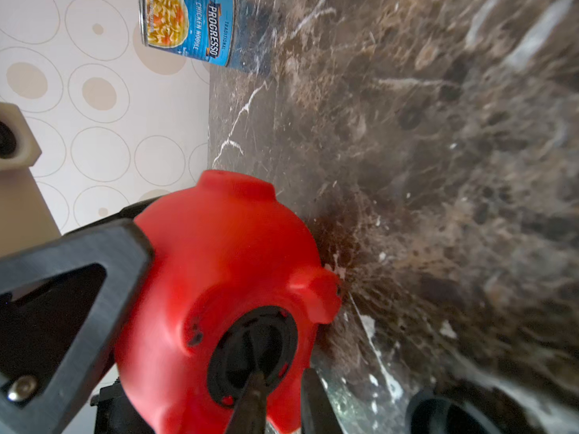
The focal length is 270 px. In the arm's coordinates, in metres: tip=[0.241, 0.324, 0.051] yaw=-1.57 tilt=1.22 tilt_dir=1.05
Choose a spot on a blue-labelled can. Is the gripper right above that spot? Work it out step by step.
Blue-labelled can: pixel (186, 24)
Spot straight below the gripper: (375, 362)
Gap right in the picture ≈ -0.262 m
Gap up in the picture ≈ 0.300 m
Picture right, in the arm's axes = (cos(yaw), sin(yaw)) = (cos(-1.57), sin(-1.57)) = (0.001, -1.000)
Picture up, in the arm's axes = (-sin(yaw), cos(yaw)) = (1.000, 0.001)
Move = gap right * picture right + gap up * picture up = -0.262 * (0.001, -1.000) + 0.300 * (1.000, 0.001) = (0.300, 0.262) m
New position = tip + move = (0.241, 0.324) + (0.300, 0.262) = (0.541, 0.586) m
Length of the move = sqrt(0.300^2 + 0.262^2) = 0.398 m
Lined up (within 0.02 m)? 0.398 >= 0.02, so no
